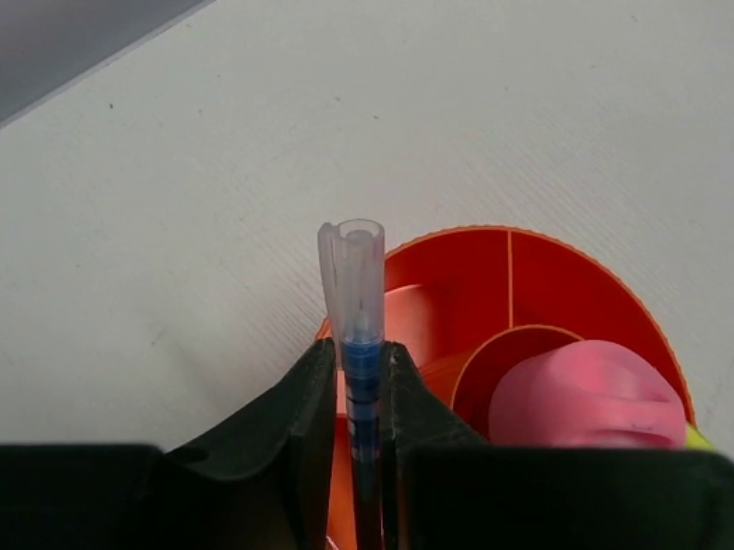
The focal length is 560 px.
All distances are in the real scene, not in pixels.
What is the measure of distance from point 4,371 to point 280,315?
127mm

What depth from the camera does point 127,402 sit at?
0.845ft

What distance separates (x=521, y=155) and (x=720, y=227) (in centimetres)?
13.8

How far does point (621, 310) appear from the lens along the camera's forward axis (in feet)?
0.714

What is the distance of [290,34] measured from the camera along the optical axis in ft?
1.088

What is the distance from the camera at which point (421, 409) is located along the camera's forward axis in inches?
3.75

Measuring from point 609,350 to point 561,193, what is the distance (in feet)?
0.689

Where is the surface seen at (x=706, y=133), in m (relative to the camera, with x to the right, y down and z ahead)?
(0.227, -0.095, 0.365)

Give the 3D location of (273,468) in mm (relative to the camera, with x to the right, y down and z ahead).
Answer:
(-11, 24, 67)

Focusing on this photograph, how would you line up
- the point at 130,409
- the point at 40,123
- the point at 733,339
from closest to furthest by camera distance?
the point at 130,409
the point at 40,123
the point at 733,339

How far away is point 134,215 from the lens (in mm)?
284

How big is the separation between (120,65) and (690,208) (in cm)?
34.9

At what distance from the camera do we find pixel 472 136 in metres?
0.333

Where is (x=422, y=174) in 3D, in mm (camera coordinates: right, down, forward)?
(32, -58, 319)

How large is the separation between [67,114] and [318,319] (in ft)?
0.558

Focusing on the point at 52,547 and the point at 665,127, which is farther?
the point at 665,127

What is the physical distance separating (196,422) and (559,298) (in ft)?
0.574

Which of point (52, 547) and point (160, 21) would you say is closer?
point (52, 547)

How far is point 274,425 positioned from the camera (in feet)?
0.289

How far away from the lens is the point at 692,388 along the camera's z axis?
30.9 cm

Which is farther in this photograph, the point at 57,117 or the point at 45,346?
the point at 57,117

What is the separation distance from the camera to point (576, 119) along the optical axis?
35.0 cm

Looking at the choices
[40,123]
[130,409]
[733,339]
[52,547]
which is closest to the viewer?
[52,547]
